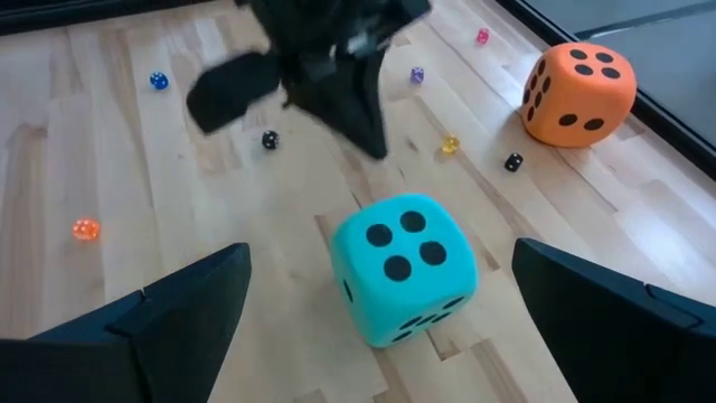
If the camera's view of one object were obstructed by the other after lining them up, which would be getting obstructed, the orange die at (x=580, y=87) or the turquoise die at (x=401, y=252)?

the orange die

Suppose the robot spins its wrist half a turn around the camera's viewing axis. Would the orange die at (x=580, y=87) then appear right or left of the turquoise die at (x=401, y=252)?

left

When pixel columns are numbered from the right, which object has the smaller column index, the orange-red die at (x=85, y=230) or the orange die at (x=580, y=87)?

the orange die

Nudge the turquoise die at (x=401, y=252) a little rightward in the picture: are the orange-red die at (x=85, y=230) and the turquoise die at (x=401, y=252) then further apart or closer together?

further apart

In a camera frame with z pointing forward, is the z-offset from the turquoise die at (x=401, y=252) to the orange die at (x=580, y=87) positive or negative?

positive

